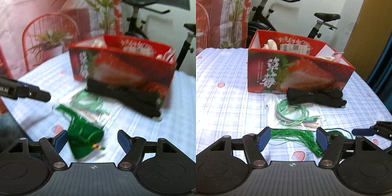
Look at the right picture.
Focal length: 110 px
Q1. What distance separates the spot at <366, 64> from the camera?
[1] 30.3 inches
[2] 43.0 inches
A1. [1]

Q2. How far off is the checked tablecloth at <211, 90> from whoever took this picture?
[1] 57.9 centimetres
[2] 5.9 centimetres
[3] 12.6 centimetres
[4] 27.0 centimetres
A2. [4]

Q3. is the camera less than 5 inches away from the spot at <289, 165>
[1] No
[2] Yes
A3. [2]

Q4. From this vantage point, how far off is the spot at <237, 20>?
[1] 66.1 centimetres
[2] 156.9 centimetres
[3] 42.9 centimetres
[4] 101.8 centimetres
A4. [1]

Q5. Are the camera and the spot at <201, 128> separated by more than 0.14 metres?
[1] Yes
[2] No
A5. [1]

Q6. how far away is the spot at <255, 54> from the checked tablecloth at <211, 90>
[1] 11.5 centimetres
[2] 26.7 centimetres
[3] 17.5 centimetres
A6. [3]

